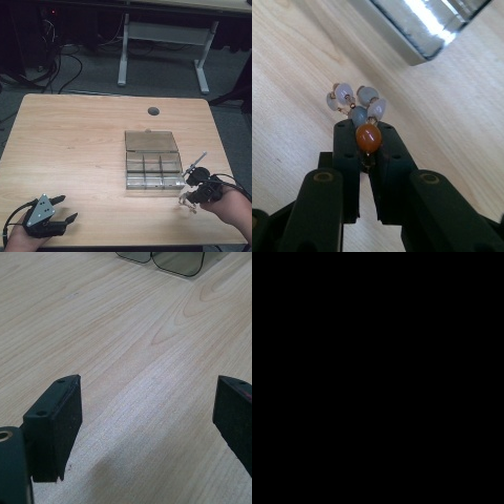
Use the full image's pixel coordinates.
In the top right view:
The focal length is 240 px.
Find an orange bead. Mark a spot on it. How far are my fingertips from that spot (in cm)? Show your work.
Where the fingertips would meet: pixel (361, 145), depth ≈ 11.2 cm
Orange bead: pixel (369, 138), depth ≈ 9.1 cm
Forward = object depth - fingertip depth = 9.1 - 11.2 = -2.1 cm
Right of the fingertips ≈ 0.1 cm
Down from the fingertips ≈ -0.4 cm
Total distance = √(forward² + right² + down²) = √((-2.1)² + 0.1² + (-0.4)²) = 2.1 cm
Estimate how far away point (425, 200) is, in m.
0.062
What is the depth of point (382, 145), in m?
0.089
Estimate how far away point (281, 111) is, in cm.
16.5
